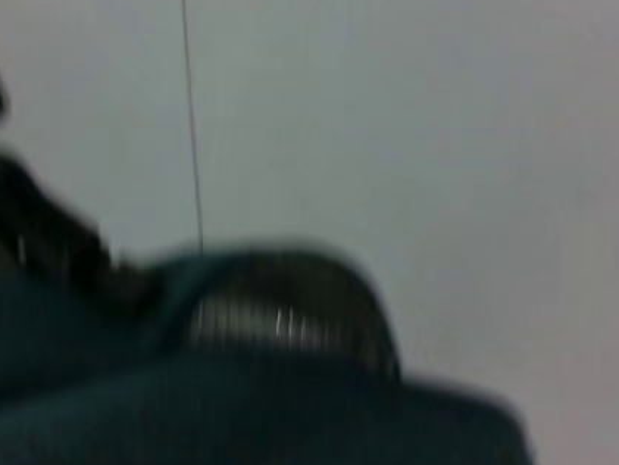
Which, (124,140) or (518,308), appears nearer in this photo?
(518,308)

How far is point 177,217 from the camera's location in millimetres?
694

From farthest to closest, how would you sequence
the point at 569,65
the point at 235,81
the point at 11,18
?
the point at 11,18
the point at 235,81
the point at 569,65

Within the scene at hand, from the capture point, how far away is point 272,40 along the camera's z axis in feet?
1.966

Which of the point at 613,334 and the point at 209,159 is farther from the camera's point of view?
the point at 209,159

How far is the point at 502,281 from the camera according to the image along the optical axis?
1.624ft

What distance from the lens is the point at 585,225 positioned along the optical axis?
45.9 centimetres

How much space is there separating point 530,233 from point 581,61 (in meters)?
0.092

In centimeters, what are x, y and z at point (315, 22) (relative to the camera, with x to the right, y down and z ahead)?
(0.4, -13.5, 57.0)

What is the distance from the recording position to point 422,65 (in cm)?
51.4

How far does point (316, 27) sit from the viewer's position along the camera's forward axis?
56.9 centimetres

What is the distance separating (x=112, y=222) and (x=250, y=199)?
18.5 cm

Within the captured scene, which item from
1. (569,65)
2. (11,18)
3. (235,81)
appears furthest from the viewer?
(11,18)

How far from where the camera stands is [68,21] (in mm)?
787

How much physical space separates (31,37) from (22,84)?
4.9cm

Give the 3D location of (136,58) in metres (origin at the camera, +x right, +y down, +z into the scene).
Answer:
(-0.141, -0.142, 0.716)

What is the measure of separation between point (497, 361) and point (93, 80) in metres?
0.443

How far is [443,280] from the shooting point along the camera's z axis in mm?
522

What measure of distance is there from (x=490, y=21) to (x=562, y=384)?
0.195m

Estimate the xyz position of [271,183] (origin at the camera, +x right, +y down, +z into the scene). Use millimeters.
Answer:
(-26, -34, 614)

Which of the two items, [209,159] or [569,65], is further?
[209,159]

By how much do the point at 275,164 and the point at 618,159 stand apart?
23.9 cm

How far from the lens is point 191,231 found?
68.2cm
